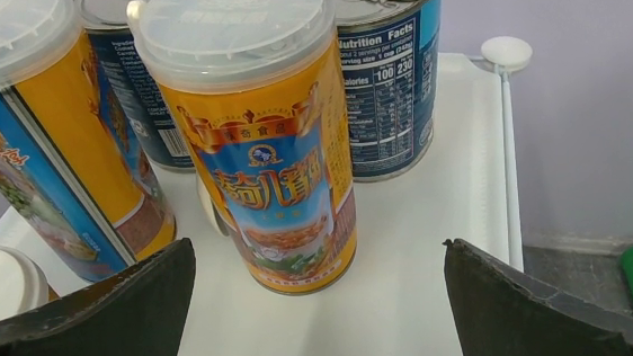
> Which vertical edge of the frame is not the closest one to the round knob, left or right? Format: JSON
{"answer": "left"}
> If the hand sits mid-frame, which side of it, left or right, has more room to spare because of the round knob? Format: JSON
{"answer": "left"}
